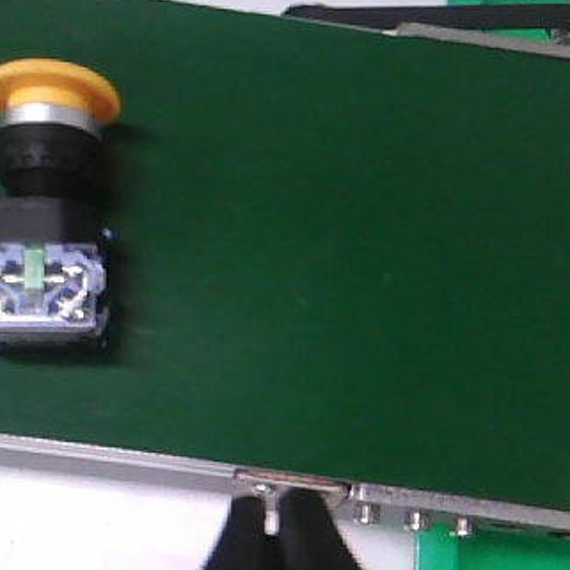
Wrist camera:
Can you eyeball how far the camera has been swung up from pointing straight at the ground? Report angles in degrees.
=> 20°
